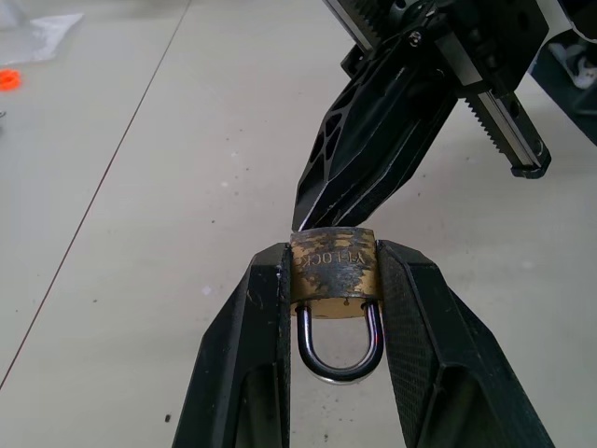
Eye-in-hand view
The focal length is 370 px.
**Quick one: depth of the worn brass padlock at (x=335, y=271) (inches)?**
Approx. 4 in

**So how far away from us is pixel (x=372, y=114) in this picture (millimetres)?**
Approx. 114 mm

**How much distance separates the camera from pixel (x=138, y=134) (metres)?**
Approx. 0.32 m

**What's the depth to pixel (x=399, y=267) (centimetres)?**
Approx. 8 cm

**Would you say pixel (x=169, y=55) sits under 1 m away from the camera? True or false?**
True

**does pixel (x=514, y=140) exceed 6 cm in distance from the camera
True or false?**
True

